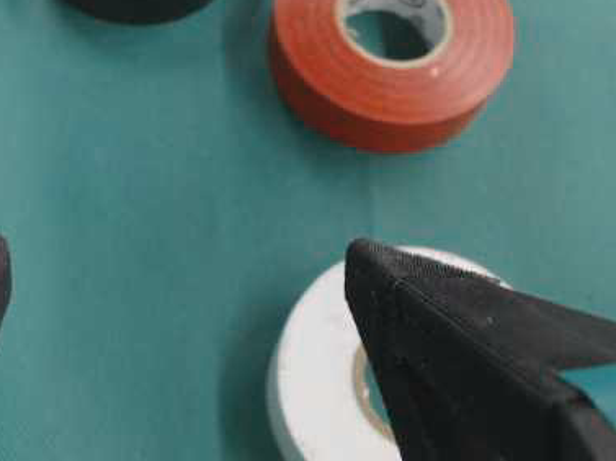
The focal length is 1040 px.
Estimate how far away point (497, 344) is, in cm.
10.8
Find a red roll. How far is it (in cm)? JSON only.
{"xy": [374, 103], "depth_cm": 30.4}
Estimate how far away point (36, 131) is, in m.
0.314
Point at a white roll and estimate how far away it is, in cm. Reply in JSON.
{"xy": [334, 442], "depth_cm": 26.1}
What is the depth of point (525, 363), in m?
0.102
